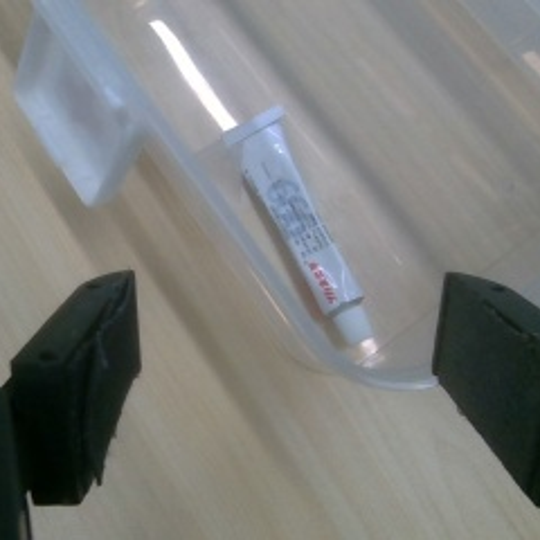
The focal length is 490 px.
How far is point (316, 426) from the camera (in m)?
0.234
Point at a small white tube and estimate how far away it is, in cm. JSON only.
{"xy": [255, 140], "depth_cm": 25.1}
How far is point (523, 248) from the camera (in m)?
0.253
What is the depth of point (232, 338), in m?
0.243
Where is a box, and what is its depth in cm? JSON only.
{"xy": [496, 160], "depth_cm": 26.5}
